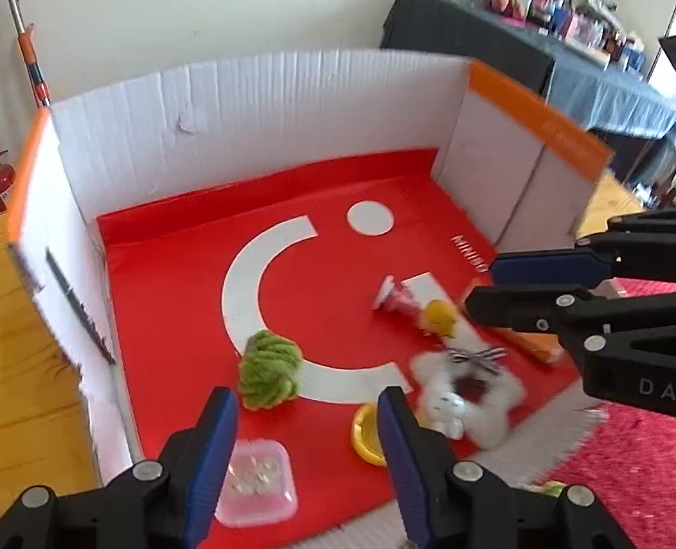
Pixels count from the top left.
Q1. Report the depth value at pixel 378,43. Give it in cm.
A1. approx. 124.7 cm

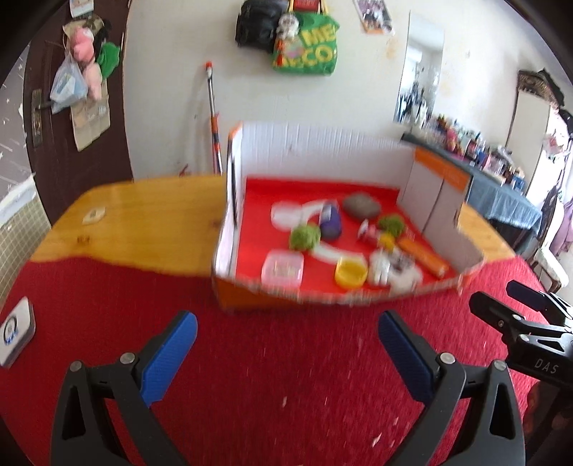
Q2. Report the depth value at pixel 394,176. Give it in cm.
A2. approx. 30.6 cm

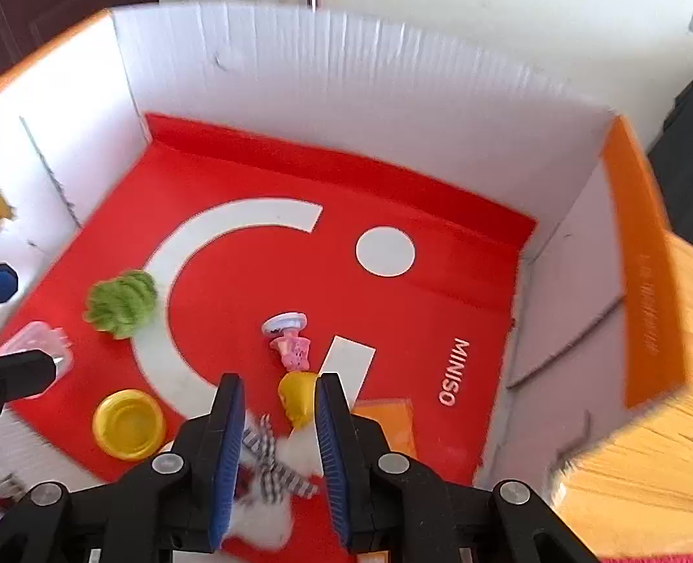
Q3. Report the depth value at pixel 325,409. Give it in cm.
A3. approx. 10.0 cm

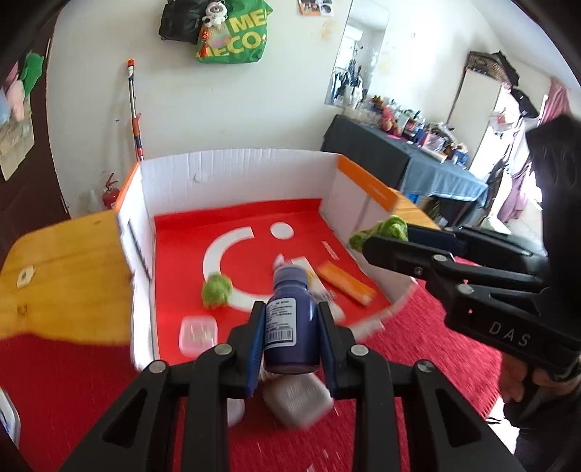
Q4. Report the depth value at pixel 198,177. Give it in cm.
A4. approx. 25.5 cm

